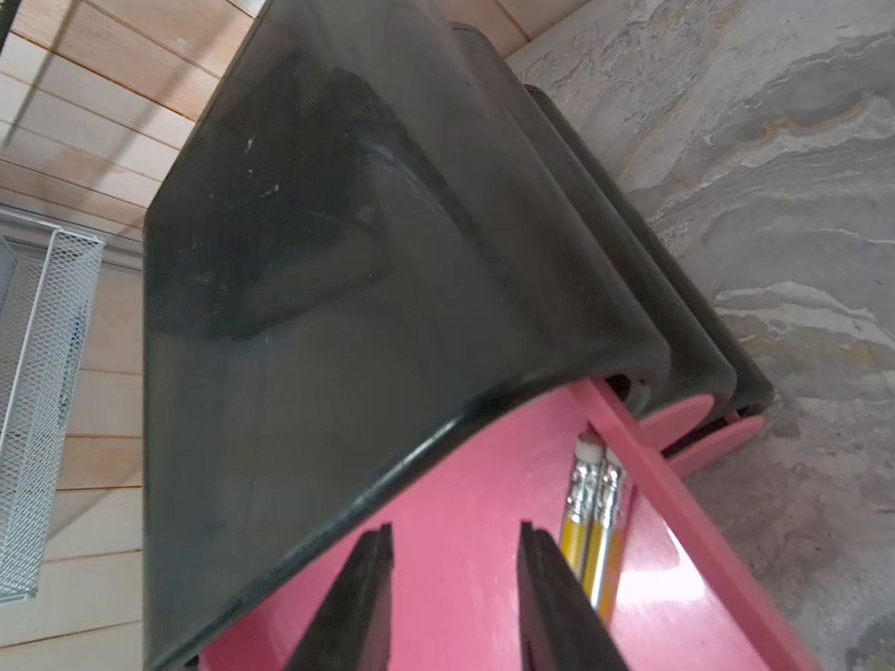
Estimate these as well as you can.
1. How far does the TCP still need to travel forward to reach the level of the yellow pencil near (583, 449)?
38 mm.
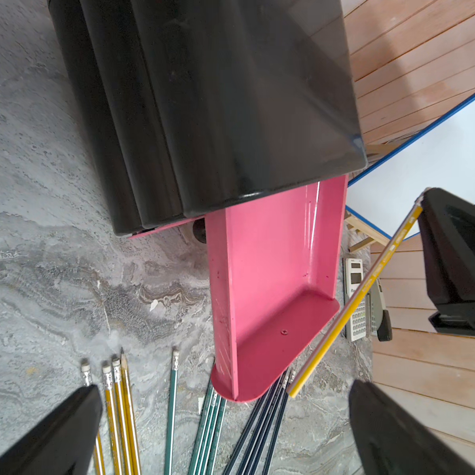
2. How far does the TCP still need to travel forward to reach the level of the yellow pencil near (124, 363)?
119 mm.
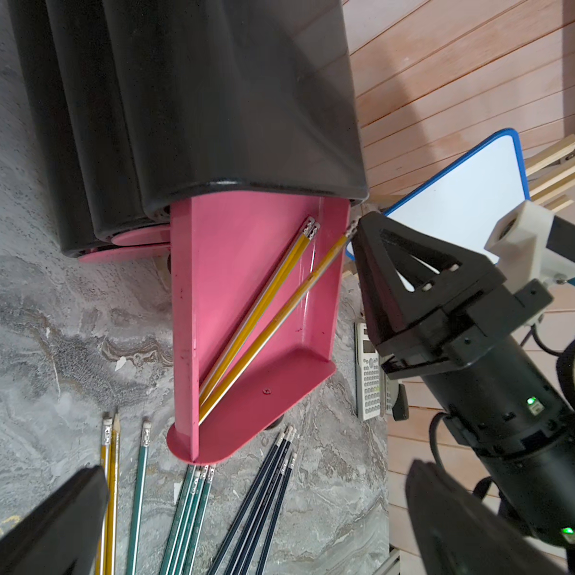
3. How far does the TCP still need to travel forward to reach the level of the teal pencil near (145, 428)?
143 mm.
